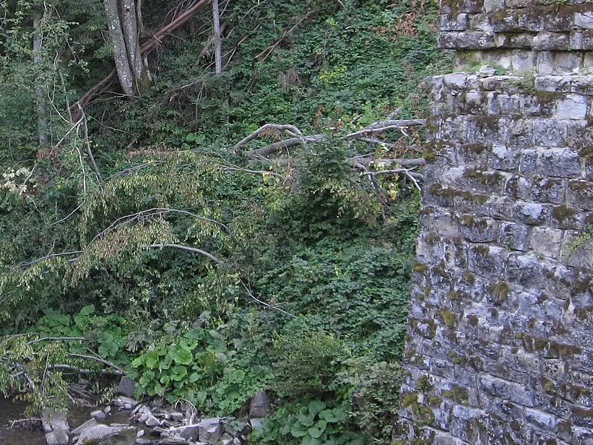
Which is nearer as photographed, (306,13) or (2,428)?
(2,428)

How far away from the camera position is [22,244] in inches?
453

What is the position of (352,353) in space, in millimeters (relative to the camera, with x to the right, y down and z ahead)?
(462, 1130, 8647)

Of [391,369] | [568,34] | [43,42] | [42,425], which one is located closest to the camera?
[568,34]

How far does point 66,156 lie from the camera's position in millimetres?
11449

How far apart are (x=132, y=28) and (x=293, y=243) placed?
204 inches

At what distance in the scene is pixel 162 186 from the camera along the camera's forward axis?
10.9m

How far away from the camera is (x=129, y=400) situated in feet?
33.1

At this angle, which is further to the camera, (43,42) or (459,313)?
(43,42)

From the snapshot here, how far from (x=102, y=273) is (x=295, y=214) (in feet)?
7.77

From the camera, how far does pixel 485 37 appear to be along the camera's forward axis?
19.9 feet

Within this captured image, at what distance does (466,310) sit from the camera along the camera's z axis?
6.20 m

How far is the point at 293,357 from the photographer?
8.82 meters

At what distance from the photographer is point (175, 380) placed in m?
9.99

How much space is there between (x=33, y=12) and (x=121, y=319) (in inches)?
173

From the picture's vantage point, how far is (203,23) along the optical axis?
1478cm

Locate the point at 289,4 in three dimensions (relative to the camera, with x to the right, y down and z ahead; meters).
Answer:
(-0.11, -3.26, 14.40)

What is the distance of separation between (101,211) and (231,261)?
1727 mm

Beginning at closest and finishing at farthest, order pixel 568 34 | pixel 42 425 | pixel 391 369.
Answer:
pixel 568 34
pixel 391 369
pixel 42 425

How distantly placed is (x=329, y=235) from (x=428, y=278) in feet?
12.6

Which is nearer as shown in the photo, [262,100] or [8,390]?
[8,390]

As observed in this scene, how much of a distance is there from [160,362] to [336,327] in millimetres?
2135

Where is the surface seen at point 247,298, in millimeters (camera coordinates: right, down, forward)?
(-534, 796, 10255)
